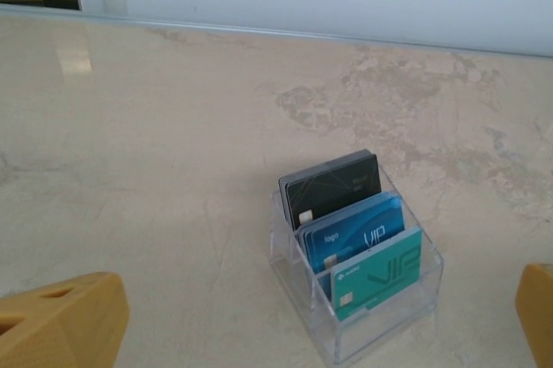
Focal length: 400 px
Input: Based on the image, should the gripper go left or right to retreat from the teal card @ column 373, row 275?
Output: left
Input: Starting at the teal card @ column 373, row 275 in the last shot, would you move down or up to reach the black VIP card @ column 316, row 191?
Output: up
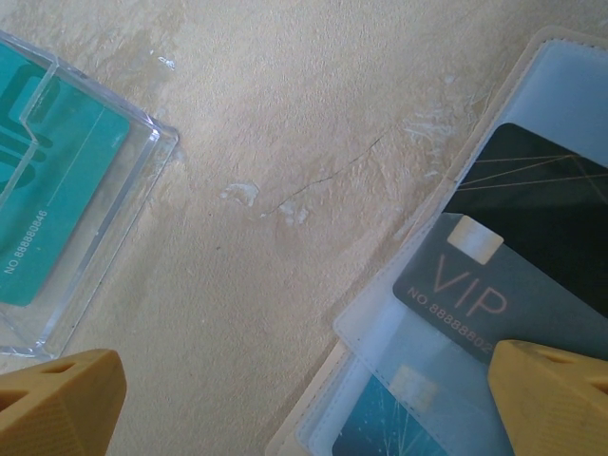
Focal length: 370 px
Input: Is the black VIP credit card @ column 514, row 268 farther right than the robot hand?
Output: yes
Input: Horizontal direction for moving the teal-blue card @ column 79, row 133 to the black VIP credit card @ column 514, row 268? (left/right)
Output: right
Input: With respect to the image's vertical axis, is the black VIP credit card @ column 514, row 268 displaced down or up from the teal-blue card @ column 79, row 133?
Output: down
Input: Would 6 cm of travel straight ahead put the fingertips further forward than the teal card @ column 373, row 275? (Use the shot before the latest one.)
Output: no
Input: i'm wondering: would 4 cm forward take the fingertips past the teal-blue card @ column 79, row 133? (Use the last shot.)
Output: no
